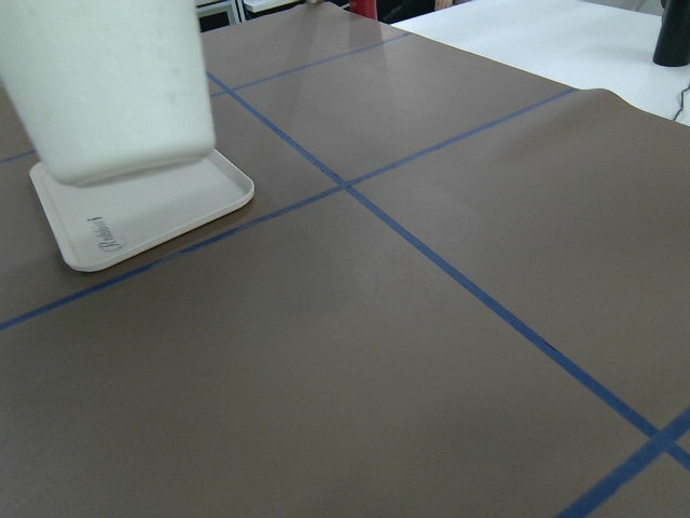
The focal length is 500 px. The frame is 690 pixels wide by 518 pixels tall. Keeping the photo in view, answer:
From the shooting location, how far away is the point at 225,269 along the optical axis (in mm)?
501

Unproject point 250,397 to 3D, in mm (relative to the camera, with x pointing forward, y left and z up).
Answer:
(379, 73, -107)

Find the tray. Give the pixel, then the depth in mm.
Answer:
[174, 206], 599 mm

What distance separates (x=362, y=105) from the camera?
768 mm

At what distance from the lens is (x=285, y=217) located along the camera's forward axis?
56.0 centimetres

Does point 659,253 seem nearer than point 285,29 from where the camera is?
Yes

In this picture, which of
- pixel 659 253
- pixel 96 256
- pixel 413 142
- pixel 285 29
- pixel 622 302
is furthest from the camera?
pixel 285 29

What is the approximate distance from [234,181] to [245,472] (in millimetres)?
387

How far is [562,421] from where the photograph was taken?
33.7 cm

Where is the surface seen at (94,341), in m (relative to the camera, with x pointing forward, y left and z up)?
(0.444, 0.224, -0.075)

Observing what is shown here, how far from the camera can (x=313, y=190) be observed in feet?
1.955

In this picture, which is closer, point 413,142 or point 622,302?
point 622,302

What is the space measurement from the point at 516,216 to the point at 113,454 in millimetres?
420

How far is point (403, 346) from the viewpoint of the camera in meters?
0.401

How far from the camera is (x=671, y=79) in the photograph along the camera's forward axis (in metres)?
0.953

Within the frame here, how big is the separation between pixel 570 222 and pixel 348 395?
0.948 feet

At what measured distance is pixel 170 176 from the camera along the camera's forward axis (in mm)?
661

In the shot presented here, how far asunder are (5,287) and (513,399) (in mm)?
505
